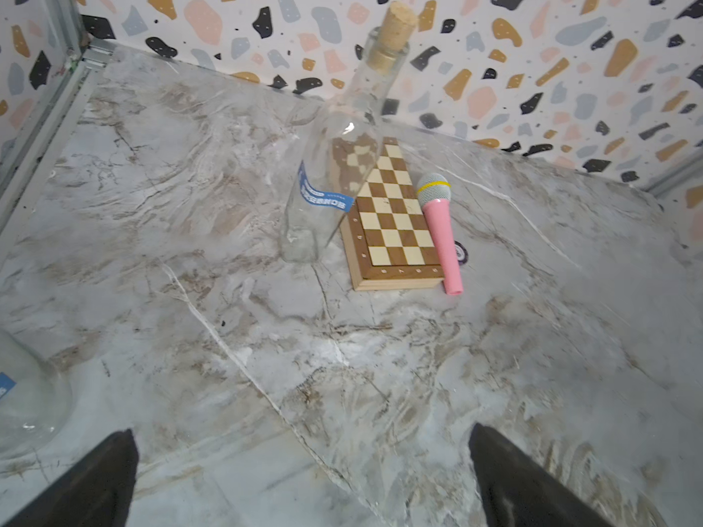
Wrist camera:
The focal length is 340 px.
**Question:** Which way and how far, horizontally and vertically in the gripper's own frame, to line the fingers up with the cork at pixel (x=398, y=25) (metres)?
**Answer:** Right by 0.060 m, up by 0.114 m.

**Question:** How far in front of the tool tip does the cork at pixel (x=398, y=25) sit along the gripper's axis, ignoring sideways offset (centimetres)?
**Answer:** 19.0 cm.

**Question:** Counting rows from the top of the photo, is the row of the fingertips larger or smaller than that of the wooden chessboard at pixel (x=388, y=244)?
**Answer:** Larger.

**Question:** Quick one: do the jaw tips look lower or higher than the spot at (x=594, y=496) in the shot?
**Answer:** Higher.

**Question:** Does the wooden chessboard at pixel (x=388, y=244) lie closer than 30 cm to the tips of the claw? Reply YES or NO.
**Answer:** NO.

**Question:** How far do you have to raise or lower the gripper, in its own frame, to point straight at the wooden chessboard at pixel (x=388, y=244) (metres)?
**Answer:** Down by 0.100 m.

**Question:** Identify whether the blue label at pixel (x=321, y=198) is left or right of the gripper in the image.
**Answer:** Right.

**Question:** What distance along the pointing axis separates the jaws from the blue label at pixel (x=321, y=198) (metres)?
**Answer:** 0.246 m.

